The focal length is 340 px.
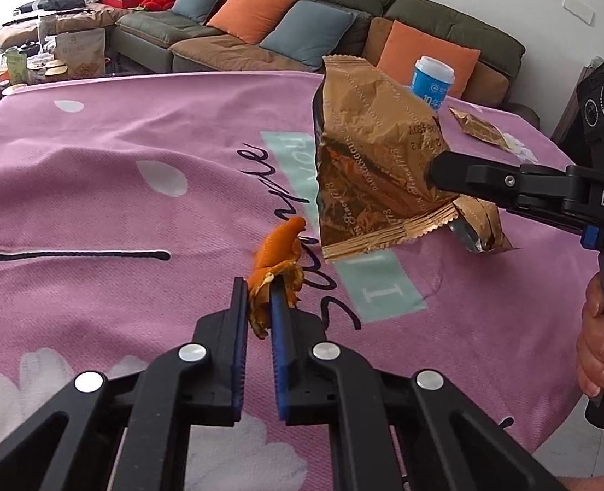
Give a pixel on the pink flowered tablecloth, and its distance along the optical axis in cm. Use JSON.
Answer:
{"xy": [61, 188], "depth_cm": 17.6}

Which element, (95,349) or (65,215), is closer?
(95,349)

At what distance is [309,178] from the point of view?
10.20 inches

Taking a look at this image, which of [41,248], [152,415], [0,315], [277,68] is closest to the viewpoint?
[152,415]

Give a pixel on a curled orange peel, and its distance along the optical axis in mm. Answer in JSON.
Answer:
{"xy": [277, 267], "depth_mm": 126}

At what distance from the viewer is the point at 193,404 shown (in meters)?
0.069

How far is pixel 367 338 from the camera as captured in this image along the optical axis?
177 millimetres

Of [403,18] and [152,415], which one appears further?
[403,18]

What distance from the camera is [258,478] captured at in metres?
0.115

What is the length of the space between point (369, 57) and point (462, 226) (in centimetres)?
143.1

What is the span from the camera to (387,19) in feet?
4.215

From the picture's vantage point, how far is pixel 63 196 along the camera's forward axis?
17.6cm

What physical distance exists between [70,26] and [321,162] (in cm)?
225.6

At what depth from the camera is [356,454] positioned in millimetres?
55

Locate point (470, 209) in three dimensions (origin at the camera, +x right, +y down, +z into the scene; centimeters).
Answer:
(12.8, -2.3, 23.1)

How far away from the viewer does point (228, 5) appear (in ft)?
5.000

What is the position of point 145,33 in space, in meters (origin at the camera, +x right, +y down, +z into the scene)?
(-0.857, -1.182, 1.460)

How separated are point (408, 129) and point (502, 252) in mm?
177

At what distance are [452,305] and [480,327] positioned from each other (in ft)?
0.087
